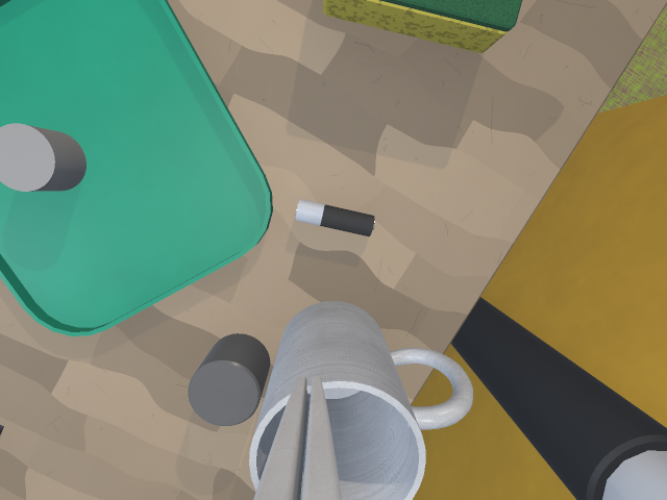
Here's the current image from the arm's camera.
Depth of the point at [219, 113] from the viewer?
1) 12 centimetres 2) 23 centimetres

2

Quick one: depth of the point at [581, 328]?
1) 11 centimetres 2) 17 centimetres 3) 28 centimetres 4) 46 centimetres

4

Let me know whether the battery located at [335, 218] is farther from the camera than 11 centimetres.
1) Yes 2) No

1

Depth estimate for the tray located at [142, 157], please.
1) 36 centimetres 2) 23 centimetres

2

How long would a straight line from the battery located at [335, 218] to the cylinder located at [230, 380] be?
1) 4 centimetres 2) 6 centimetres 3) 21 centimetres 4) 12 centimetres

4

What's the depth to the cylinder located at [230, 380]?
1) 13 centimetres 2) 21 centimetres

2

How far away from the viewer does the mug located at [356, 416] sit?
1) 85 centimetres 2) 36 centimetres 3) 55 centimetres 4) 24 centimetres

4

camera to the point at [666, 215] distance pls
1) 23 centimetres 2) 43 centimetres

2

